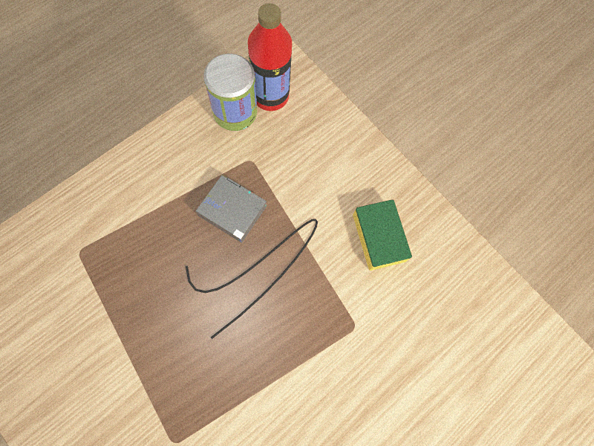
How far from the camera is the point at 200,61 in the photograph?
1.51 meters

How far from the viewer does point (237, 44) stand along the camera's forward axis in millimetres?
1539

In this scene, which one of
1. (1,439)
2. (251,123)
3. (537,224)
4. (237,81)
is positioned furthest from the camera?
(537,224)

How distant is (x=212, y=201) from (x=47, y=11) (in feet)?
4.25

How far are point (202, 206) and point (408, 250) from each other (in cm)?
31.5

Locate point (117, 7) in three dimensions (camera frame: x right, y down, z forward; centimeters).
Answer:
(-61.0, -73.4, 155.9)

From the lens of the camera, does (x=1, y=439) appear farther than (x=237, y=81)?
Yes

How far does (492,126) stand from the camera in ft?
4.91

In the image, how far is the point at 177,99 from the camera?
4.822 ft

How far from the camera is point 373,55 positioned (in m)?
1.55

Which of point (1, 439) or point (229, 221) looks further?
point (1, 439)

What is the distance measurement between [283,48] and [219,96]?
0.11m

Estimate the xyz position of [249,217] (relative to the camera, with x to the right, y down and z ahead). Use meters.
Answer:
(-0.072, -0.008, 0.692)

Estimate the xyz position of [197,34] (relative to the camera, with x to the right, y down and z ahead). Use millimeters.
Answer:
(-336, -633, 1543)

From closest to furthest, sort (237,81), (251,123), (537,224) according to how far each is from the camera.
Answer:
(237,81) < (251,123) < (537,224)

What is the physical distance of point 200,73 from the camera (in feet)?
4.92

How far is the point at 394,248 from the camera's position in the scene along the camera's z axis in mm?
681

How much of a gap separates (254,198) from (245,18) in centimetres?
109.7

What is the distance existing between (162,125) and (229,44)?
895mm

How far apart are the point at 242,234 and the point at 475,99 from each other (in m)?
1.16

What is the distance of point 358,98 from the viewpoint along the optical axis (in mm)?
1502

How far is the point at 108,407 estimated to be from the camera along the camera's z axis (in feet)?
2.08
